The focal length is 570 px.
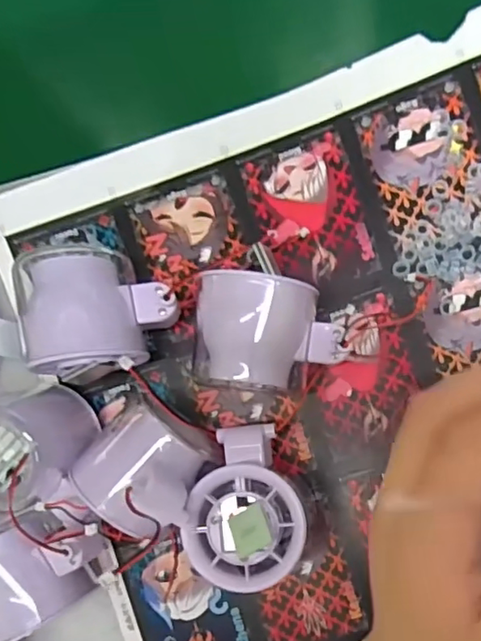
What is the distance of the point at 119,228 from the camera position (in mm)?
354

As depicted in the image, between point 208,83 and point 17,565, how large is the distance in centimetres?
152.4

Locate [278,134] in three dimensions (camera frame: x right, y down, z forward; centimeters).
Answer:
(2.4, -9.8, 34.4)

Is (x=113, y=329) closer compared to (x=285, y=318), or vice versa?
(x=285, y=318)

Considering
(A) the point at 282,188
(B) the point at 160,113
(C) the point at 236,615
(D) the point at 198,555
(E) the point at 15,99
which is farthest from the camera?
(B) the point at 160,113

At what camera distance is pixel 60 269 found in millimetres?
308

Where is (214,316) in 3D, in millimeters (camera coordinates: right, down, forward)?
(-11, 1, 287)

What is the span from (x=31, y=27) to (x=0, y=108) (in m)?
0.163

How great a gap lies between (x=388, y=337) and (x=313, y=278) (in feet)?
0.173

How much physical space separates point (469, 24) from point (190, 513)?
0.287 meters

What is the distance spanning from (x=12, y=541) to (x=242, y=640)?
5.22 inches

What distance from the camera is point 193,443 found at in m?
0.285

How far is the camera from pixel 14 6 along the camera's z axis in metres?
1.292

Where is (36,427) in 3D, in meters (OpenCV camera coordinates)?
(-0.101, 0.057, 0.300)

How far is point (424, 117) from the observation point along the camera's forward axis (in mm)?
321

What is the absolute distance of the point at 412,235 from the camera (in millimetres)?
312

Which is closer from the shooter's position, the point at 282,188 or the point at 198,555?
the point at 198,555

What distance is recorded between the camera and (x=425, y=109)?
32.2 cm

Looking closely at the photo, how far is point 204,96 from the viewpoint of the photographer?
5.366 ft

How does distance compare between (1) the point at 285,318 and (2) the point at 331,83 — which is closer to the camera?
(1) the point at 285,318

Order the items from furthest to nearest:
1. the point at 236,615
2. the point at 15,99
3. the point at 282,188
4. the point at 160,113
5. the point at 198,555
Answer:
the point at 160,113, the point at 15,99, the point at 282,188, the point at 236,615, the point at 198,555

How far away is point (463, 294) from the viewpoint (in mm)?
299

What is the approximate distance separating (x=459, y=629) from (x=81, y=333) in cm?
22.8
